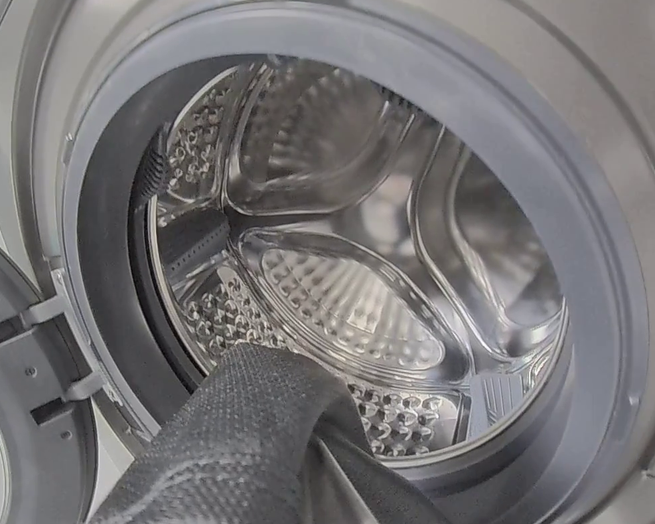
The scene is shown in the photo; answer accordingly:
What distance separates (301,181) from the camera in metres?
0.449

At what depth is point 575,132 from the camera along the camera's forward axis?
7.8 centimetres

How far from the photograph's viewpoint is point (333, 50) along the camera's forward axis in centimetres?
9.1

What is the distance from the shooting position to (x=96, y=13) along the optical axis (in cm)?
12.5

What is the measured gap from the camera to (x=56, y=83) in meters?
0.156

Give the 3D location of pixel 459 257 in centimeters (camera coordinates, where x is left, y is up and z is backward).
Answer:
(-15.0, 0.5, -39.0)

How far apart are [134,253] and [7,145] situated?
0.458ft

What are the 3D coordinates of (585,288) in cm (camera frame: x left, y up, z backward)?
(-7.4, -0.8, -8.9)

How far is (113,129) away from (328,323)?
409 mm

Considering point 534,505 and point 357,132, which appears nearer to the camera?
point 534,505

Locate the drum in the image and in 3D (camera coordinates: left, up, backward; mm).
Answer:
[343, 245], at (-21, 21, -450)

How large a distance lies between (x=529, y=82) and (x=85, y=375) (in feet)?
1.170

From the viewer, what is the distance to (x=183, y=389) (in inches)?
11.29

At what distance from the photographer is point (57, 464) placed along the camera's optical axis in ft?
0.729

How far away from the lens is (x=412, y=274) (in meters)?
0.417

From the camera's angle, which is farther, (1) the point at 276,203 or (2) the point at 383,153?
(1) the point at 276,203

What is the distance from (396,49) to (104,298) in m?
0.253

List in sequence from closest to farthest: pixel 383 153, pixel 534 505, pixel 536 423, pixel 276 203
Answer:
1. pixel 534 505
2. pixel 536 423
3. pixel 383 153
4. pixel 276 203
